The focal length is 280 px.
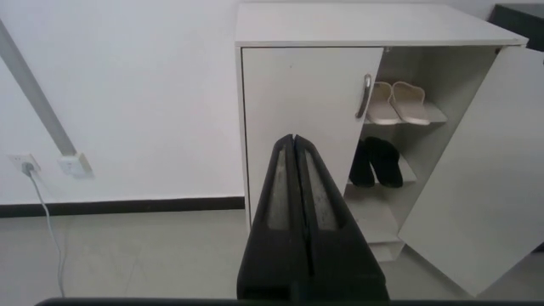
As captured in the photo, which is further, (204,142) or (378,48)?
(204,142)

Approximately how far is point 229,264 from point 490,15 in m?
0.953

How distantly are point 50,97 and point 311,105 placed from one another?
26.25 inches

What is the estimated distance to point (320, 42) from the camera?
0.401 meters

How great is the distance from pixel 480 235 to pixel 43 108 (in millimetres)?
1082

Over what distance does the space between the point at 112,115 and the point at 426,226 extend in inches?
34.31

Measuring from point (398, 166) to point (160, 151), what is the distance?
680 millimetres

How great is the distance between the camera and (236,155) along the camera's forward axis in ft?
2.803

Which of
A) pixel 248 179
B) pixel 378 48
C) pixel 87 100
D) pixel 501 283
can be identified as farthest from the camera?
pixel 501 283

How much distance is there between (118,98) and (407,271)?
3.215 ft

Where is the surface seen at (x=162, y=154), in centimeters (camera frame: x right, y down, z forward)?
(-32.3, -0.9, 83.8)

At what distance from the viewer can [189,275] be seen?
0.840 m

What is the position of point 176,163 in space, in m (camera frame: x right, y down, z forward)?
(-0.291, 0.020, 0.865)

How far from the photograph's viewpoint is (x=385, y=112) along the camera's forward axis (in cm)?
58.2

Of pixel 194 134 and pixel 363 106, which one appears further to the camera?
pixel 194 134

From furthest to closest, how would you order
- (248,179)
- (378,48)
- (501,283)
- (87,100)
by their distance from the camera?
(501,283)
(87,100)
(248,179)
(378,48)

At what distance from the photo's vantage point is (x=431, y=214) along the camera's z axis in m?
0.679

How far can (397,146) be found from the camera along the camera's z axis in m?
0.816

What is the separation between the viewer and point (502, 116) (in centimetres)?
48.3

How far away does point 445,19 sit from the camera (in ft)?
1.680

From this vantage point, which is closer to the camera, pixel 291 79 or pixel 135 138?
pixel 291 79

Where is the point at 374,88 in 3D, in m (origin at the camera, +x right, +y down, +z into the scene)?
(0.237, -0.155, 0.629)

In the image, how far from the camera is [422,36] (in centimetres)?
42.6
